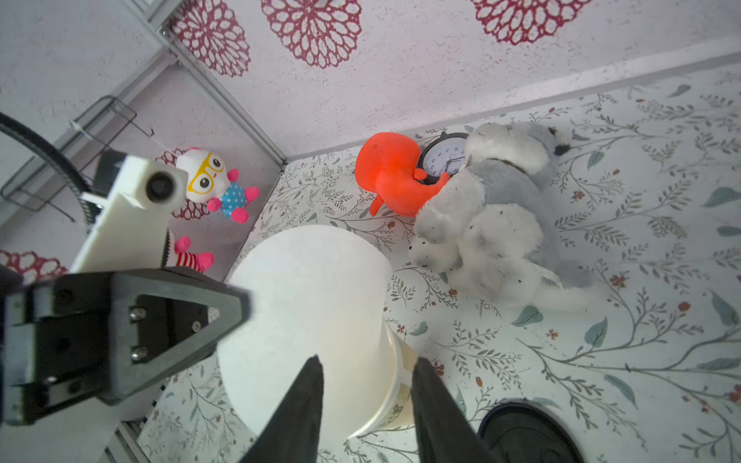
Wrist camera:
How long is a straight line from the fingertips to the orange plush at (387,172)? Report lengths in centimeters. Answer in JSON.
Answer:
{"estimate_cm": 37.1}
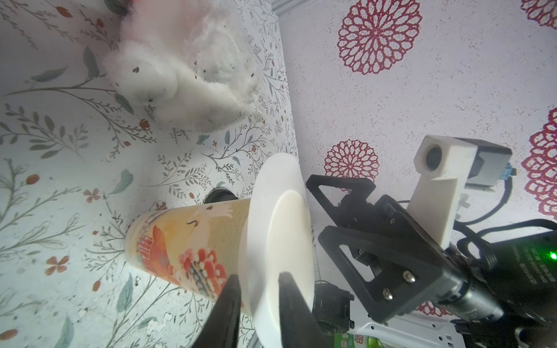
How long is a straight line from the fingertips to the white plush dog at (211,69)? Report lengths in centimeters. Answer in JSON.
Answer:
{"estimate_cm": 15.5}
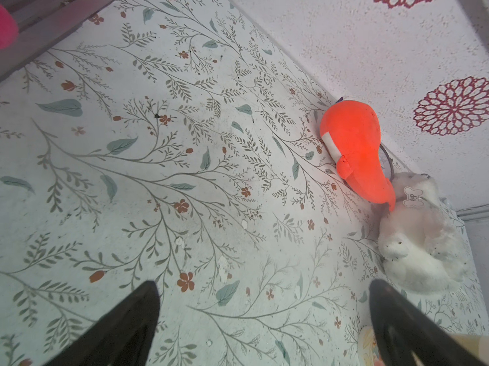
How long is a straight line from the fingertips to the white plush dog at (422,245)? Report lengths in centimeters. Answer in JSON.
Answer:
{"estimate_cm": 39.5}
